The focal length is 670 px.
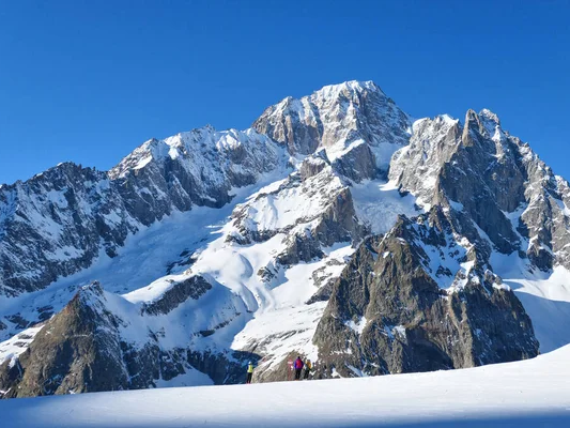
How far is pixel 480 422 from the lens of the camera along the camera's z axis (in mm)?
19770

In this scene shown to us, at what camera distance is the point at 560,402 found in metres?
23.1

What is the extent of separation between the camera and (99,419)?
22803 millimetres

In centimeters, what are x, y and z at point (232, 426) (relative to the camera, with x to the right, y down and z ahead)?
(-160, 651, 2058)

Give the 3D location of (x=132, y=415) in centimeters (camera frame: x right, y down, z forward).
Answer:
(-536, 708, 2356)

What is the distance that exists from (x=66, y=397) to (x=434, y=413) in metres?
16.4

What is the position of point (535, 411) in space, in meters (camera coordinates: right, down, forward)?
(7.99, 6.31, 21.43)

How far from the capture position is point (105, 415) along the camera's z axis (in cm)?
2377

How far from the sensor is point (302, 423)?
2071cm

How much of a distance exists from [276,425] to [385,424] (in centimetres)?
329

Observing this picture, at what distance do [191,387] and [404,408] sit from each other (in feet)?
42.8

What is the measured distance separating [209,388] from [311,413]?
377 inches

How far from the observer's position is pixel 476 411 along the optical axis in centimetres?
2172

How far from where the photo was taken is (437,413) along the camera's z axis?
21.6 metres

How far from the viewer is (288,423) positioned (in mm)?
20777

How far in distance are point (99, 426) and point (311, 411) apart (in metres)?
6.98

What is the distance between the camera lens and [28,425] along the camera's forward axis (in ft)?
70.8

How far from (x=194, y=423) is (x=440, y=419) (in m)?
7.71
